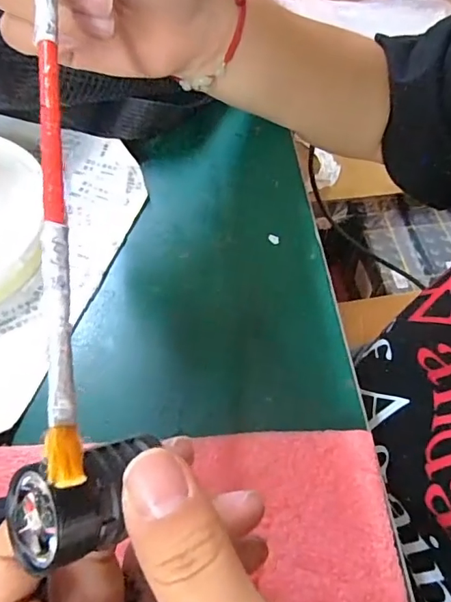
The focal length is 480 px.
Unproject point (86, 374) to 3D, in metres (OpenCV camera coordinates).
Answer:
(-0.063, 0.034, 0.232)

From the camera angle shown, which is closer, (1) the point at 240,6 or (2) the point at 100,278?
(1) the point at 240,6

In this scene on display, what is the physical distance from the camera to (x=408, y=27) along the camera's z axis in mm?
1089

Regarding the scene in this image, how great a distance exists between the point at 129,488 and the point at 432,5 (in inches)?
51.17

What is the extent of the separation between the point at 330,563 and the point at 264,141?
0.805ft

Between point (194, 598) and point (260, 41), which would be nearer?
point (194, 598)

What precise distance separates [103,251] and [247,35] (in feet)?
0.445

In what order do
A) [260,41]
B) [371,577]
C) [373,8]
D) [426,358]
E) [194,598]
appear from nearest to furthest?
[194,598] < [371,577] < [260,41] < [426,358] < [373,8]

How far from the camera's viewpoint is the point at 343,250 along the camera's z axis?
90.1 centimetres

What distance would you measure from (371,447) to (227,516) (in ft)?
0.295

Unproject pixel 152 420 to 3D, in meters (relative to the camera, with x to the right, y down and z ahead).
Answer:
(-0.032, 0.053, 0.223)

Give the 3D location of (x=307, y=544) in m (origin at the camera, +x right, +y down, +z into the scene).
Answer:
(0.032, 0.093, 0.188)

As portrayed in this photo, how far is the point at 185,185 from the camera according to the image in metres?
0.296

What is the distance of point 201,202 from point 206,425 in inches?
5.30

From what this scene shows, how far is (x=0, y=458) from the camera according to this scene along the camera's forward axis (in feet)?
0.669

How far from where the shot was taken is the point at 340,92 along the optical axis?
0.990 ft

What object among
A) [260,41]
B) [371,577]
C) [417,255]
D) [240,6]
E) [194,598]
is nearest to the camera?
[194,598]

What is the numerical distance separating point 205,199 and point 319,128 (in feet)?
0.325

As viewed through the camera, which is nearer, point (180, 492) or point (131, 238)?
point (180, 492)

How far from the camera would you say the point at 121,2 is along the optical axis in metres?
0.207

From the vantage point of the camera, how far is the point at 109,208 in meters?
0.283

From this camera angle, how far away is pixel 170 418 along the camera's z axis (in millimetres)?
225

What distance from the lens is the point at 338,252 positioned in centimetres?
90.2
